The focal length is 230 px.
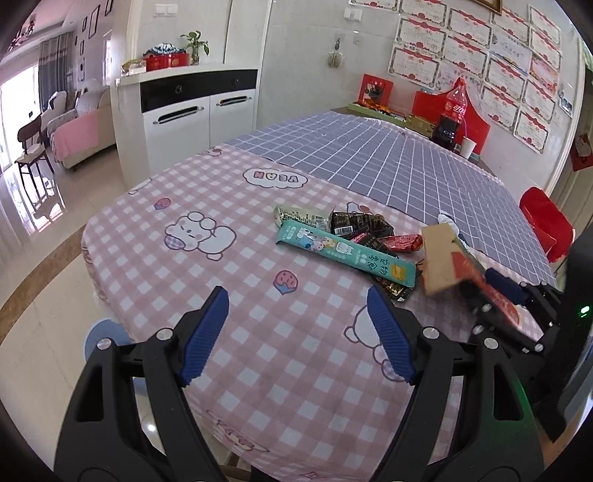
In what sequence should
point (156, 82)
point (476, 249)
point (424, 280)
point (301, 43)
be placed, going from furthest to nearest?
point (301, 43) → point (156, 82) → point (476, 249) → point (424, 280)

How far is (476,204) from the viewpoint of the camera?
1.399ft

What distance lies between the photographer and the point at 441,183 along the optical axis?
464 millimetres

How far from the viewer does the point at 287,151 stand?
432mm

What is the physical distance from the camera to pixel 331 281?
0.21 metres

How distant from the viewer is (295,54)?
1.16m

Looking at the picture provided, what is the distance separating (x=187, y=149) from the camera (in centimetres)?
111.2

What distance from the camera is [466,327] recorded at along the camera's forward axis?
0.597 ft

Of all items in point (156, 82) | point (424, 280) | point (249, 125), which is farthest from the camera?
point (249, 125)

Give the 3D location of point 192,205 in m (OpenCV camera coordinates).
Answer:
(-0.133, -0.030, 0.267)

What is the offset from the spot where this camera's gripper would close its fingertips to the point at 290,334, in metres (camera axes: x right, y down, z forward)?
(-0.006, 0.048, 0.037)

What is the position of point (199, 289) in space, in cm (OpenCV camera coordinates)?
(-8.6, 5.3, 18.4)

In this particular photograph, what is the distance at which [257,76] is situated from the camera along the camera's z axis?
1309 mm

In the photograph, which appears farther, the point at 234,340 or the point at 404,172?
the point at 404,172

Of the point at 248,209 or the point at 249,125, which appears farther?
the point at 249,125

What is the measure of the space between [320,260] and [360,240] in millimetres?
51

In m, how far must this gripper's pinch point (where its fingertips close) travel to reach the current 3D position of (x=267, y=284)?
0.08

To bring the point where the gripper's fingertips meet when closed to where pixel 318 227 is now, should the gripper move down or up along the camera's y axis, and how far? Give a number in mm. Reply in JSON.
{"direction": "up", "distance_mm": 36}

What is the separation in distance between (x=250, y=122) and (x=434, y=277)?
1610mm

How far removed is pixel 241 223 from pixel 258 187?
8.1cm

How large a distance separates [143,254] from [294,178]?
0.24 m

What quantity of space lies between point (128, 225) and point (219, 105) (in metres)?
1.22

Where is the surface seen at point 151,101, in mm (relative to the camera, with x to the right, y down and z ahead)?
(-663, -575, 760)

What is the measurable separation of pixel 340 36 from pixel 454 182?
3.717ft

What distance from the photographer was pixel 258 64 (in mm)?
1260

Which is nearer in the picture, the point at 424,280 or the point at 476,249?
the point at 424,280

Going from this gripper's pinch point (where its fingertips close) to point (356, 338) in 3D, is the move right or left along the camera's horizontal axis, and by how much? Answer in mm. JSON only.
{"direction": "right", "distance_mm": 49}
